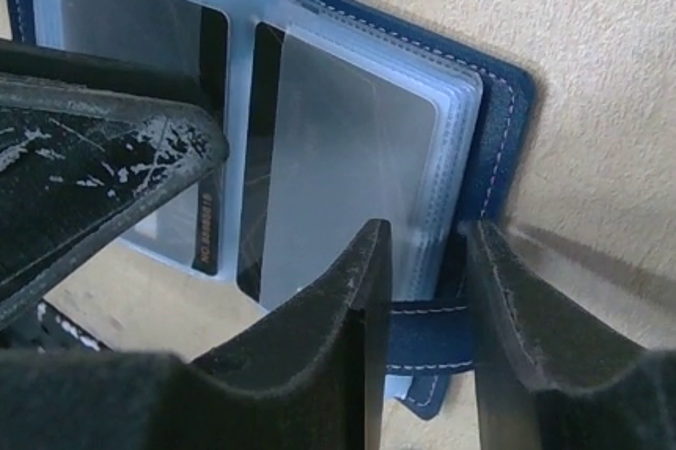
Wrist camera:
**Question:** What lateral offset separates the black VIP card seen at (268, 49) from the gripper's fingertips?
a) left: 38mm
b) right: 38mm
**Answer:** a

